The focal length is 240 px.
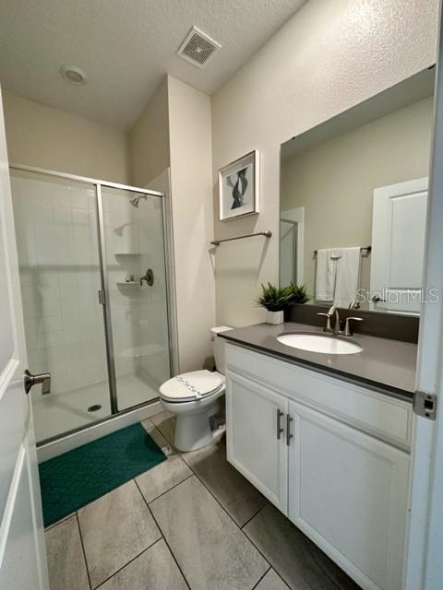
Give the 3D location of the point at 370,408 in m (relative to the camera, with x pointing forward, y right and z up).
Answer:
(0.73, 0.46, -0.35)

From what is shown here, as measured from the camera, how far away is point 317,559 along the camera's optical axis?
3.20 ft

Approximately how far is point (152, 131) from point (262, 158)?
110cm

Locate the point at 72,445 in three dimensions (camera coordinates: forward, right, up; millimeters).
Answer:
(1608, -1015, -1028)

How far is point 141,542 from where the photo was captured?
3.43ft

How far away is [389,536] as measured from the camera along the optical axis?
709 millimetres

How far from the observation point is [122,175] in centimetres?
253

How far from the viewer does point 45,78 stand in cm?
178

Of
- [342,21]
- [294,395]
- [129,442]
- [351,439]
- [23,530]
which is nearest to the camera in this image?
[23,530]

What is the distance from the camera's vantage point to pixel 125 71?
1.74 meters

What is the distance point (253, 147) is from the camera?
166cm

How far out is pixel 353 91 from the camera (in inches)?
45.3

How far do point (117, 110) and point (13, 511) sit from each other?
2758 millimetres

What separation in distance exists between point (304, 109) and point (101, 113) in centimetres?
190

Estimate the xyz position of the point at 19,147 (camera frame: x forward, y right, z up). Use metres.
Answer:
(1.98, -1.69, 1.24)

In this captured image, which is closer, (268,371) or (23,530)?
(23,530)

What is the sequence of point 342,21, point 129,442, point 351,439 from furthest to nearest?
point 129,442 → point 342,21 → point 351,439

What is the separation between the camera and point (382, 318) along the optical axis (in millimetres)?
1134

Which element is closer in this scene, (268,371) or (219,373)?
(268,371)

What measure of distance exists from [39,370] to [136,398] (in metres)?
0.86

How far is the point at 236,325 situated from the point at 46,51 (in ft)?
7.54

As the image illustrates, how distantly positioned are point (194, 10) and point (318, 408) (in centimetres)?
214

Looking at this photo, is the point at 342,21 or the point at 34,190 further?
the point at 34,190
